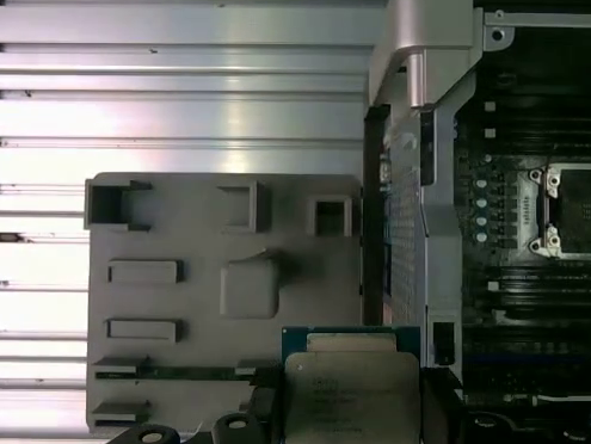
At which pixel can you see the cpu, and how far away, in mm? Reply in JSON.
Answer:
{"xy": [352, 402], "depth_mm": 145}

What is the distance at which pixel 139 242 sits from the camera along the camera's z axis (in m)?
0.389

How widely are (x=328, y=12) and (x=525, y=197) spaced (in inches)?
8.66

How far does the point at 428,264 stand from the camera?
0.704ft

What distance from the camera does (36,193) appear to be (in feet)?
1.321

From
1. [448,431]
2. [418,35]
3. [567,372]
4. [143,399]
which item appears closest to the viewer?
[448,431]

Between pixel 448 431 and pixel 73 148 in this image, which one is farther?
pixel 73 148

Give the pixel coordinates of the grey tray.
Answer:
(217, 294)

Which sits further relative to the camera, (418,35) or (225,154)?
(225,154)

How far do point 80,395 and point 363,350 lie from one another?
335mm

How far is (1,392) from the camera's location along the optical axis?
1.326 ft

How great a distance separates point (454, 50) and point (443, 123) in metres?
0.035

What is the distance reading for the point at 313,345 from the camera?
148mm

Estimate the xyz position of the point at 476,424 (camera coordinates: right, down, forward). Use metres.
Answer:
(0.042, 0.047, 0.108)

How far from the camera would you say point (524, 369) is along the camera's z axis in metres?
0.340

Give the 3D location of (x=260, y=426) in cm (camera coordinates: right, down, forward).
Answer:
(-0.8, 4.6, 10.9)

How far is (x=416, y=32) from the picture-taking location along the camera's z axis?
216mm

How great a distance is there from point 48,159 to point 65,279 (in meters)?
0.101

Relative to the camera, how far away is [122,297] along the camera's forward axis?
38.8 centimetres
